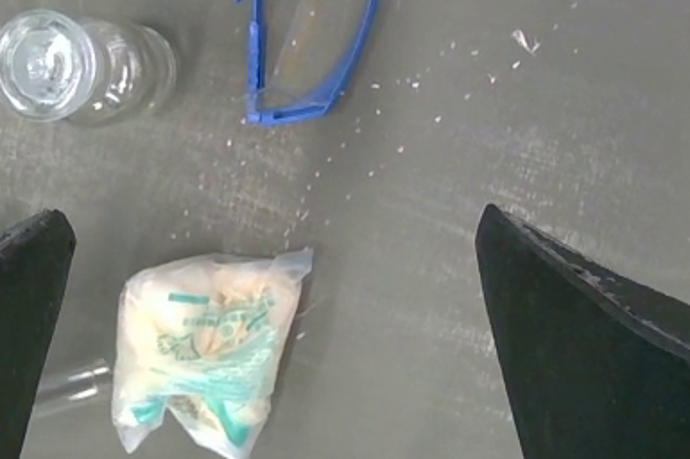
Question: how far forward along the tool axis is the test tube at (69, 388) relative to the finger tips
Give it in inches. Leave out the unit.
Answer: 1.7

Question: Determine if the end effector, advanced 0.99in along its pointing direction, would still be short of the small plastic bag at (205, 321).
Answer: Yes

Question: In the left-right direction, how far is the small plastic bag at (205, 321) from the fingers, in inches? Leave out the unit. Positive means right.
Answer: -1.3

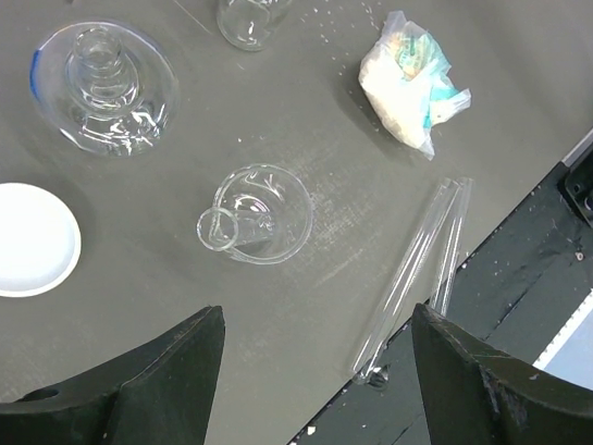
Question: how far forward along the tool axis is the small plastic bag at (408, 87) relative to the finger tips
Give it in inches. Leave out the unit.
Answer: 8.5

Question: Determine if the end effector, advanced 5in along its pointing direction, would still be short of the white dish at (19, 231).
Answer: No

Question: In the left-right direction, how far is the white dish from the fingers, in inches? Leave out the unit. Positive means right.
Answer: -6.9

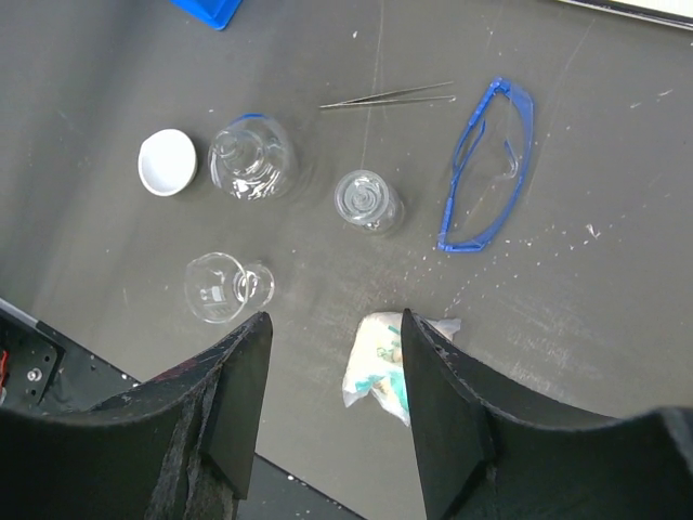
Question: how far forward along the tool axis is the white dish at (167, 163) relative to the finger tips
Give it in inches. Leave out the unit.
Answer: 10.4

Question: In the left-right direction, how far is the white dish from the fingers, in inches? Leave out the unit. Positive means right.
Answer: -6.8

